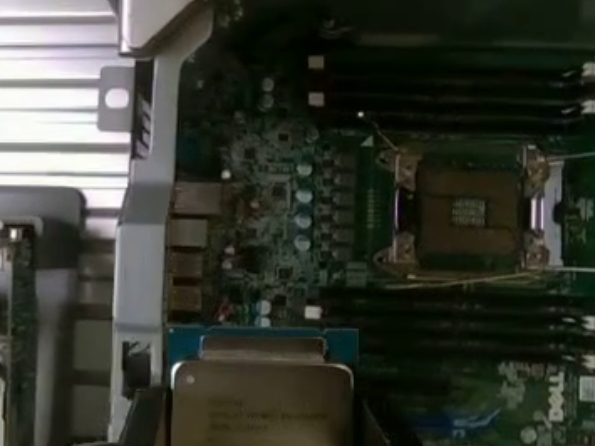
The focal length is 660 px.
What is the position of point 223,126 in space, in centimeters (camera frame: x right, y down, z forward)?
(-4.3, -5.5, 37.8)

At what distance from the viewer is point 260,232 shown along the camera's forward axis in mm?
375

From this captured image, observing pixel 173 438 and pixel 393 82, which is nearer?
pixel 173 438

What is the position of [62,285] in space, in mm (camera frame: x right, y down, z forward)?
(-141, 38, 382)

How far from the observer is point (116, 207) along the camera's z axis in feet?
1.275

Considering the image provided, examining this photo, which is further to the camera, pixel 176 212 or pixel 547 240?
pixel 547 240

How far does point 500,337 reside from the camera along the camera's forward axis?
382 mm

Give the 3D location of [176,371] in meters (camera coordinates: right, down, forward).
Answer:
(-0.026, 0.032, 0.139)

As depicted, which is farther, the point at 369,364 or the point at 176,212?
the point at 369,364

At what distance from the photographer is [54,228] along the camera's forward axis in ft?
1.253

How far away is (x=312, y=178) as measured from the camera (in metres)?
0.379

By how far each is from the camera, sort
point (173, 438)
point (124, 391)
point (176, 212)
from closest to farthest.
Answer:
point (173, 438) < point (124, 391) < point (176, 212)

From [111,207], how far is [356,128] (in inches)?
5.95

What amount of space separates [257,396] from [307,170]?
242 mm

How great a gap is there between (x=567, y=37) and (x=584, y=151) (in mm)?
66

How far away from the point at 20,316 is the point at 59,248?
75 millimetres

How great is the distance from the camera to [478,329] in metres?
0.381

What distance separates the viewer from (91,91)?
0.390 meters

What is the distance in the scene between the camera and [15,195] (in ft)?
1.250

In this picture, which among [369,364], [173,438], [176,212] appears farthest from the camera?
[369,364]

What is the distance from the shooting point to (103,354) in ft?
1.253

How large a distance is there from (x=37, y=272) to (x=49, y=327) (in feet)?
0.112

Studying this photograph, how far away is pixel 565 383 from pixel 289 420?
29.1cm
